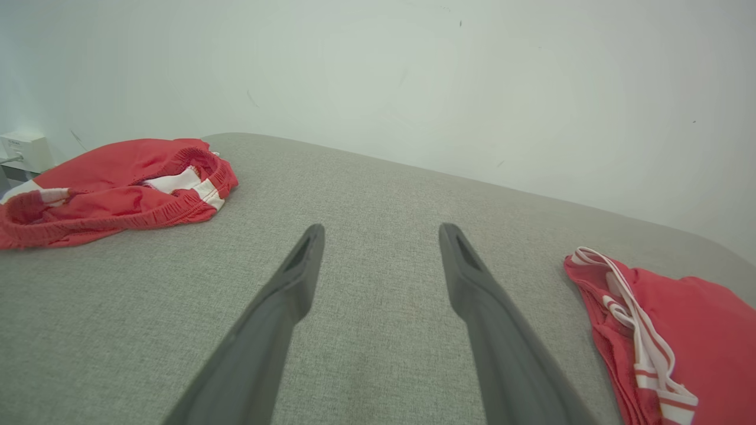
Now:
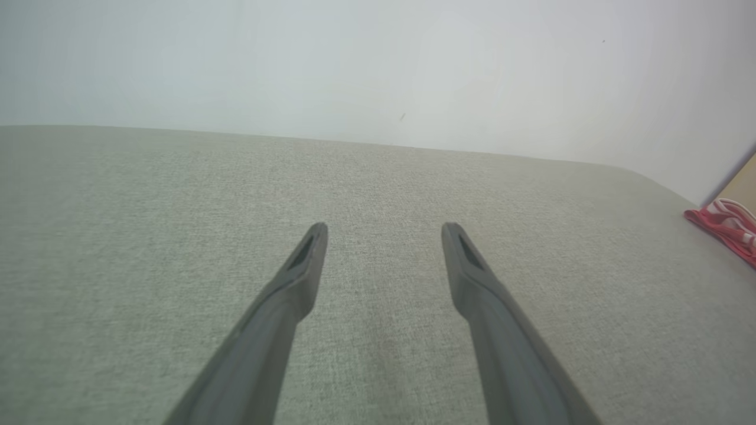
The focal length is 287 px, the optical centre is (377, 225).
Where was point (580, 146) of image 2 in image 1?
[669, 213]
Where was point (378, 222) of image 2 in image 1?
[487, 224]
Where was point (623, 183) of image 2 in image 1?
[696, 246]
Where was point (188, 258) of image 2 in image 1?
[391, 217]
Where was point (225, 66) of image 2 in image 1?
[383, 116]
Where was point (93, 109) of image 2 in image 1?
[294, 132]
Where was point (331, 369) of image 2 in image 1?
hidden
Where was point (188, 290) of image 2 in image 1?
[394, 230]
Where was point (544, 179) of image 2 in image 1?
[616, 226]
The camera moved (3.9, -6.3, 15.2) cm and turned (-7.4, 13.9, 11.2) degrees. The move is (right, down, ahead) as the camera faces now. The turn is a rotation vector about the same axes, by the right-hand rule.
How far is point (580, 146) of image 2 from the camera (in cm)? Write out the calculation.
Same point in image 1: (669, 213)
Lens distortion: too large to triangulate
Estimated depth ≈ 66.6 cm
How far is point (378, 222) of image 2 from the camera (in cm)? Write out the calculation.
Same point in image 1: (487, 224)
Lens distortion: small
Without the rotation = (487, 224) rotated by (7.4, -13.9, -11.2) degrees = (408, 174)
Shift in y = 174 − 222 = -48 px
Pixels from centre = 174 − 225 = -51 px
Depth = (focal length × move down − pixels from centre × move ahead) ÷ shift = (287 × (-6.3) − (-51) × 15.2) ÷ (-48) = (-1808.1 − (-775.2)) ÷ (-48) = -1032.9 ÷ (-48) = 21.5 cm
